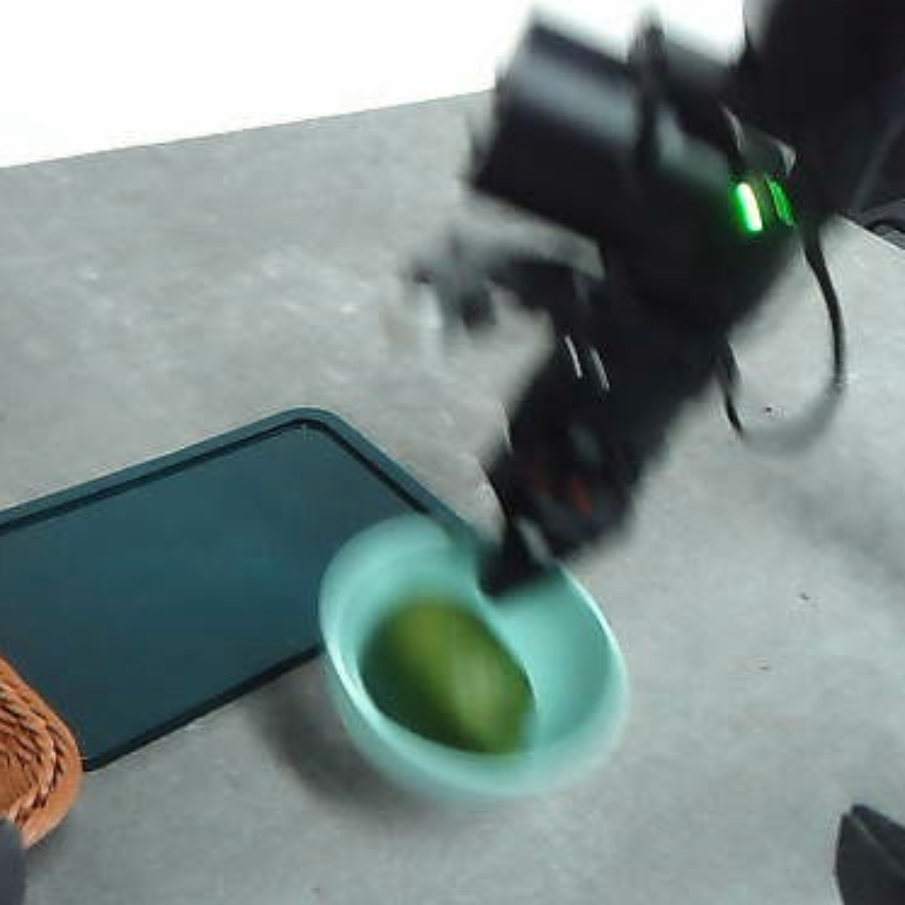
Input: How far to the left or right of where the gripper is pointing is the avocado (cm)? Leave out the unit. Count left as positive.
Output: -0.5
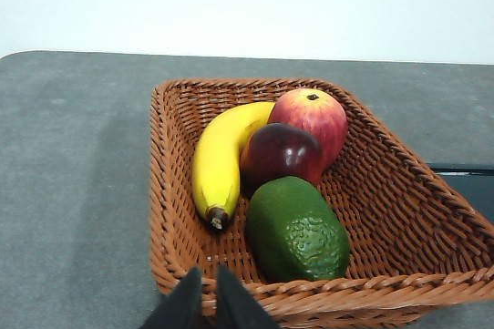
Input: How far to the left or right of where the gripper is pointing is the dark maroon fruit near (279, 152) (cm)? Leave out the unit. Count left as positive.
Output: -5.1
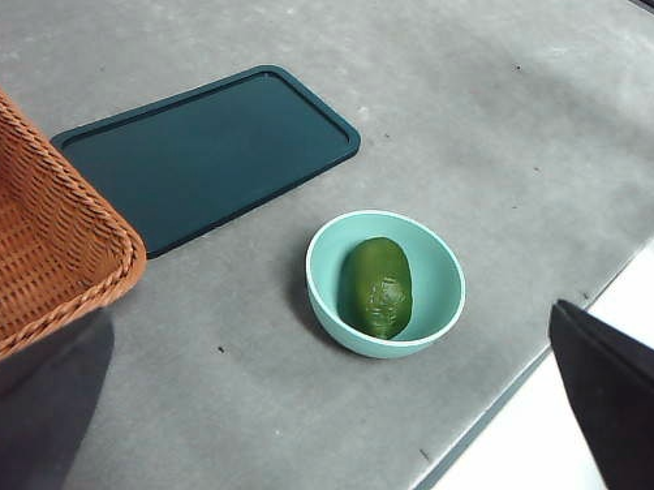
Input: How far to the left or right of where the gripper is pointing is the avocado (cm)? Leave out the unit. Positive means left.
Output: -3.1
